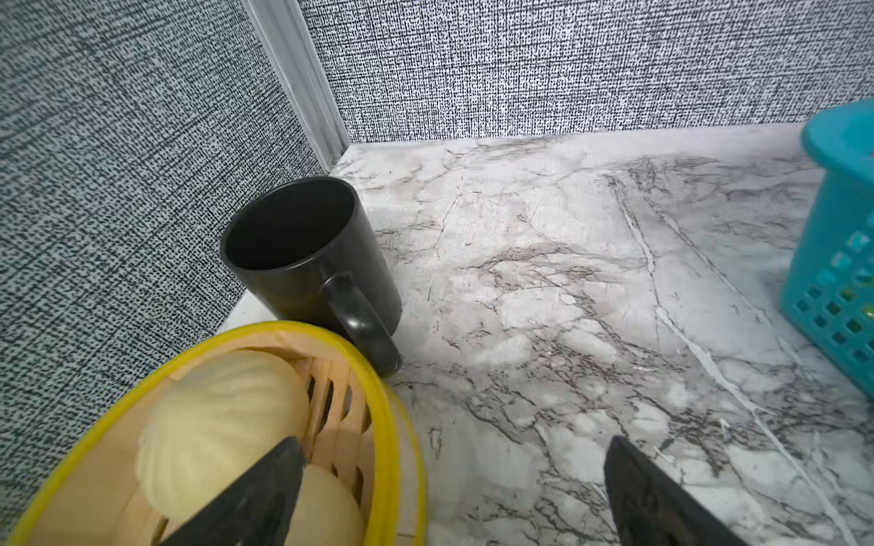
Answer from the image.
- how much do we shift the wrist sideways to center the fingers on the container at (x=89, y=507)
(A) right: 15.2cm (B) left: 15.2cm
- (B)
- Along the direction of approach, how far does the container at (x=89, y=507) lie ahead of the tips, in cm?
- 1.3cm.
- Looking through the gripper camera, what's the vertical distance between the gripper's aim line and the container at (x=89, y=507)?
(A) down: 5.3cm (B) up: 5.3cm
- (A)
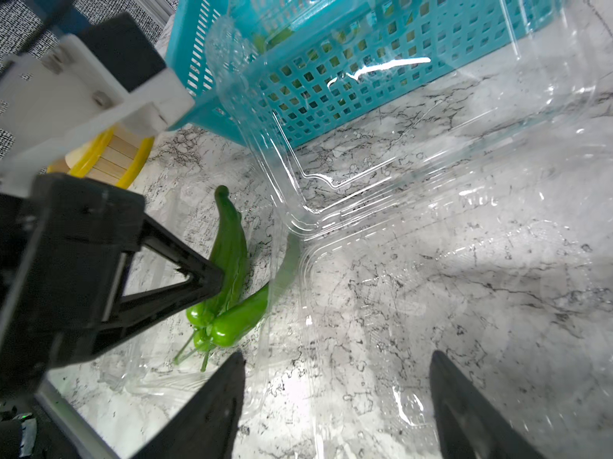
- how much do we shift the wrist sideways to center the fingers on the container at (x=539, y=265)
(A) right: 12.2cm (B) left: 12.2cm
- (A)
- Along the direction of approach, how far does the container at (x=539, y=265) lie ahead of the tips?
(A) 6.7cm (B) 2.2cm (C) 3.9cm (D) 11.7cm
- (A)
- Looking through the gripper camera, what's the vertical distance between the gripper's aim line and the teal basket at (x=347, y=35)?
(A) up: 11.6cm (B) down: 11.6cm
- (A)
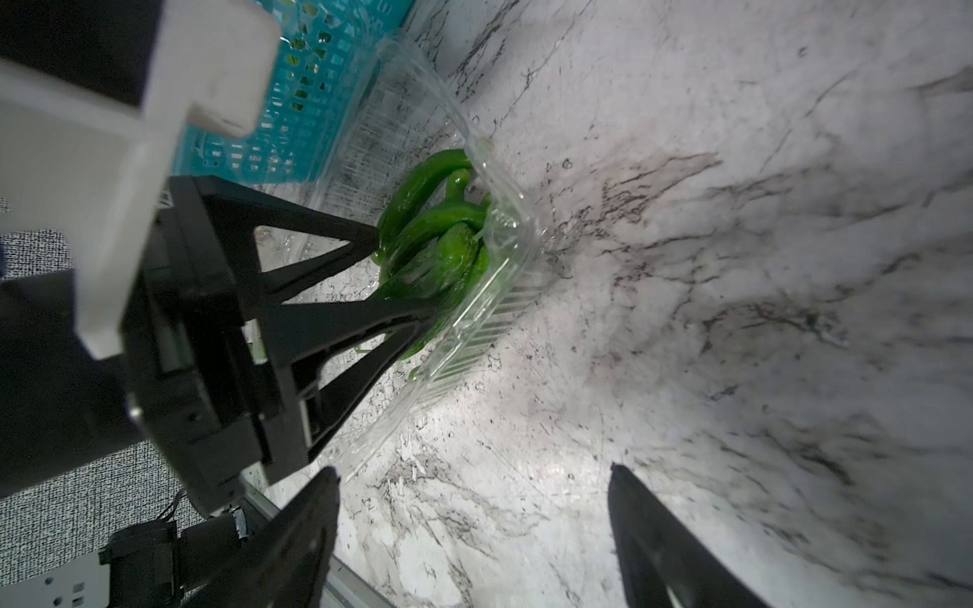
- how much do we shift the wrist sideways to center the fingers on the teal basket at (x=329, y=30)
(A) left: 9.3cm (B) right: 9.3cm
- (A)
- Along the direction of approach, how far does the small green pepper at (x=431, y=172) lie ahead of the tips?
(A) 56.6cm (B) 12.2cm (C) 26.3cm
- (B)
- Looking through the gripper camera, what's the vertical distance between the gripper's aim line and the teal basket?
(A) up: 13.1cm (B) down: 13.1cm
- (A)
